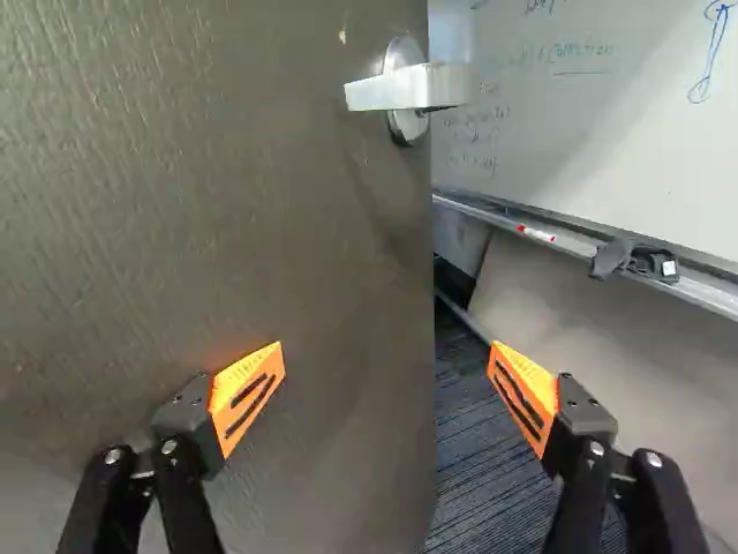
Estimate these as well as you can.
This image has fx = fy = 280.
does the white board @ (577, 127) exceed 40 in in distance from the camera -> No.
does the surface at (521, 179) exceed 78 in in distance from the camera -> No.
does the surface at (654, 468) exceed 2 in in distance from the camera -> Yes.
